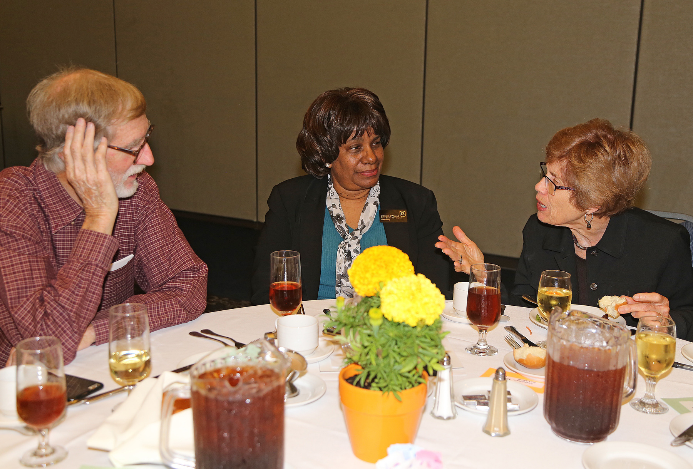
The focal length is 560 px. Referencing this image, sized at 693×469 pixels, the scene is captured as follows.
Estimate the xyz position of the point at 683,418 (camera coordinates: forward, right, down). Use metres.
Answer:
(1.17, 0.70, 0.38)

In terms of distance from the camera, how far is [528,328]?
1.78m

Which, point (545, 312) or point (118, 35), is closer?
point (545, 312)

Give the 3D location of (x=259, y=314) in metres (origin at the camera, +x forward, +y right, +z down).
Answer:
(1.87, -0.29, 0.26)

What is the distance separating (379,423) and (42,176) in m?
1.39

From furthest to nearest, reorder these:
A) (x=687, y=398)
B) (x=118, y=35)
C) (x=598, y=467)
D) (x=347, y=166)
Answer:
1. (x=118, y=35)
2. (x=347, y=166)
3. (x=687, y=398)
4. (x=598, y=467)

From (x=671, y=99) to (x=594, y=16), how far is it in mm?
846

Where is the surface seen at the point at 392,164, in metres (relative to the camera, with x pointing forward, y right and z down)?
(5.34, 0.43, -0.66)

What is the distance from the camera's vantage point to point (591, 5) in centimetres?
428

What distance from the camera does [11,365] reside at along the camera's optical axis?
1389 millimetres

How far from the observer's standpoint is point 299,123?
18.9 ft

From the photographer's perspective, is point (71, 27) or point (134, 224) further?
point (71, 27)

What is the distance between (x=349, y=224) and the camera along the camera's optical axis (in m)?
2.74

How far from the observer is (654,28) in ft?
13.5

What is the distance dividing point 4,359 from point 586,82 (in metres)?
4.27

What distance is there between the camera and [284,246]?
2633 millimetres

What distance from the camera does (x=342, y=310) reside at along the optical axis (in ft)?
3.26

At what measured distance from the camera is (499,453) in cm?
106

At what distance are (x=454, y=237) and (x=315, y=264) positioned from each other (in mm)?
3044

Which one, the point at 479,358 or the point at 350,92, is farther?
the point at 350,92

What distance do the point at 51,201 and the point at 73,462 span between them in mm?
1038

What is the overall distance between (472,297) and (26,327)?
3.99 feet

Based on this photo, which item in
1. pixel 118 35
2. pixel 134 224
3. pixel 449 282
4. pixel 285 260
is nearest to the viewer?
pixel 285 260
